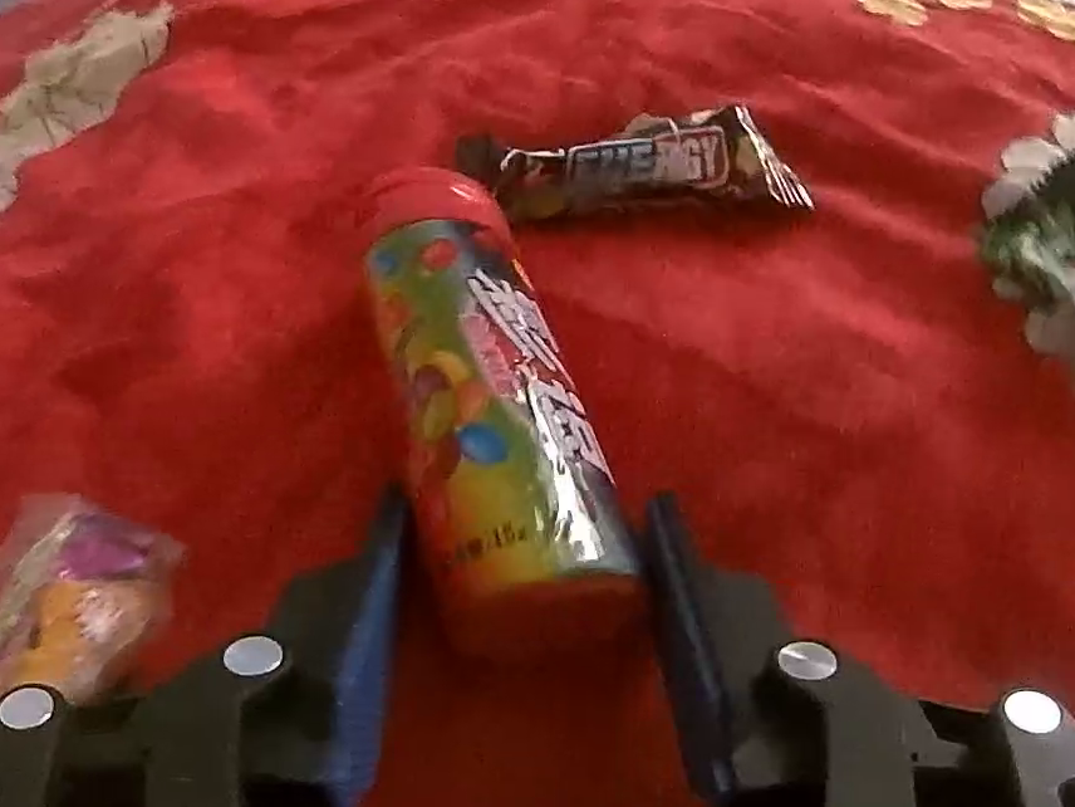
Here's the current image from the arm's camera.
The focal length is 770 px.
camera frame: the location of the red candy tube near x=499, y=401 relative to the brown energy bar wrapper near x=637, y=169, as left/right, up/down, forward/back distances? 1.1 inches to the left, 1.8 inches down, 1.9 inches back
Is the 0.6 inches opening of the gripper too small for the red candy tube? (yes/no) Yes
